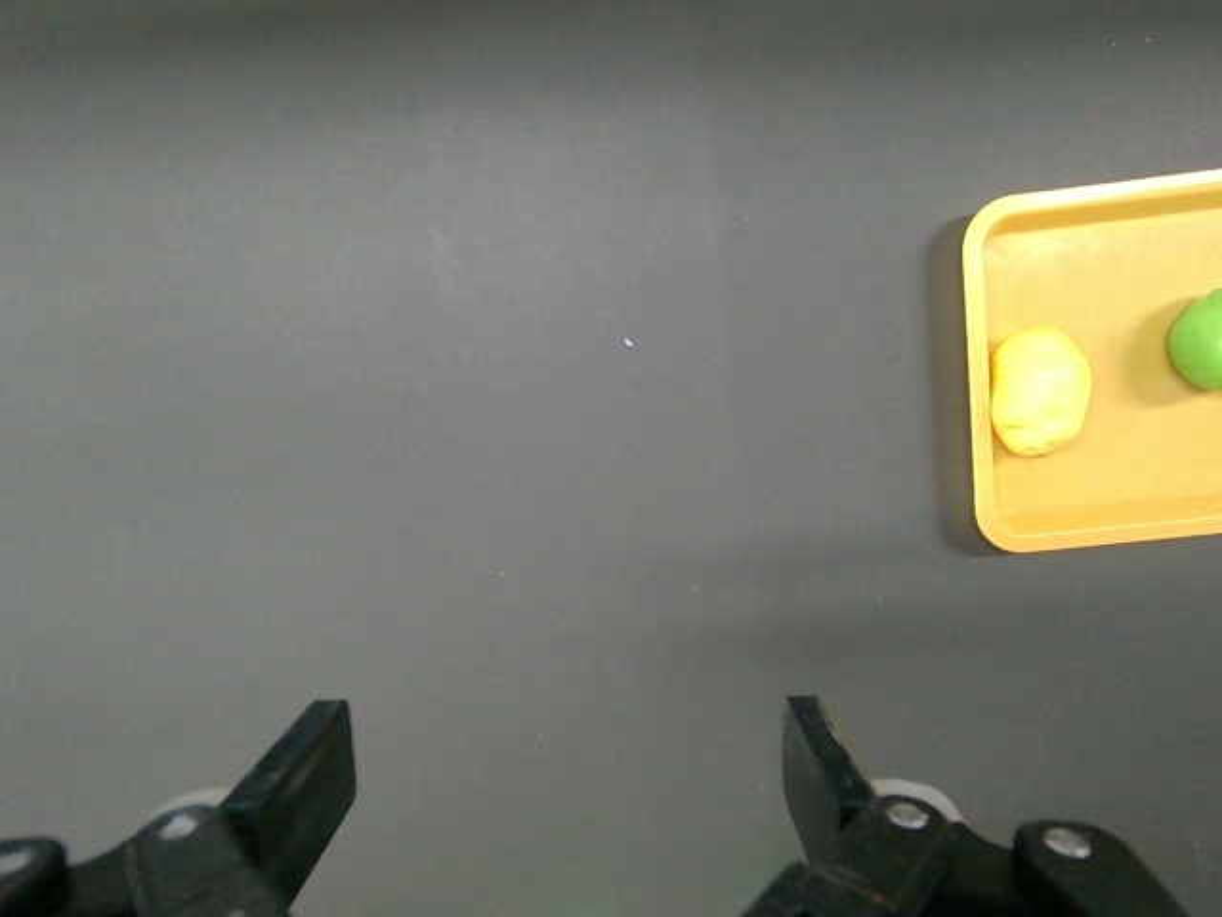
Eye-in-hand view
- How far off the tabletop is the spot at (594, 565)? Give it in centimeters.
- 0.0 cm
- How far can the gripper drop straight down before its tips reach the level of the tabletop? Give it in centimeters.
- 43.7 cm
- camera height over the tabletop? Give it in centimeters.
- 59.0 cm
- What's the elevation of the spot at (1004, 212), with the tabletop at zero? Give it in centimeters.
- 3.2 cm
